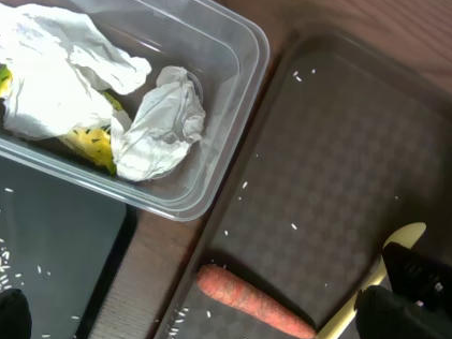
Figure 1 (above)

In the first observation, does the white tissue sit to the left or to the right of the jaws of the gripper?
left
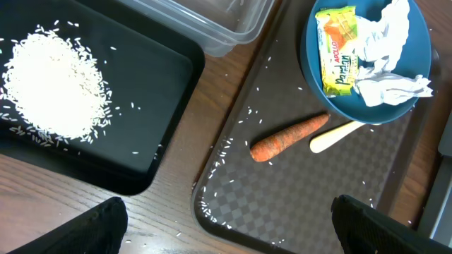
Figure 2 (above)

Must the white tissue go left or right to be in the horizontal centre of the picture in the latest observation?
left
